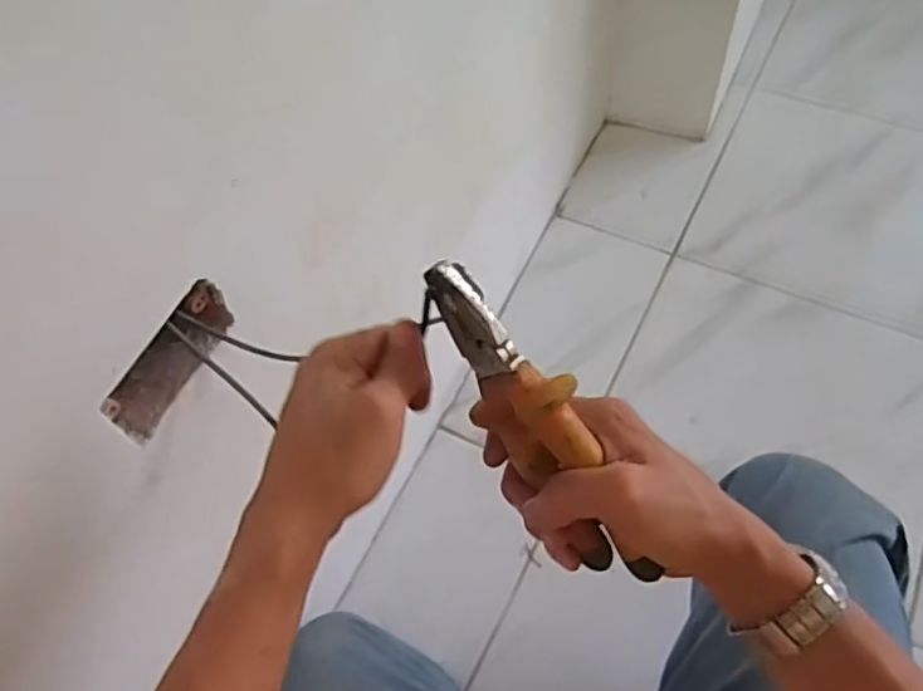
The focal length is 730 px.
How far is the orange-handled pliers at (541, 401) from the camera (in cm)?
37.7
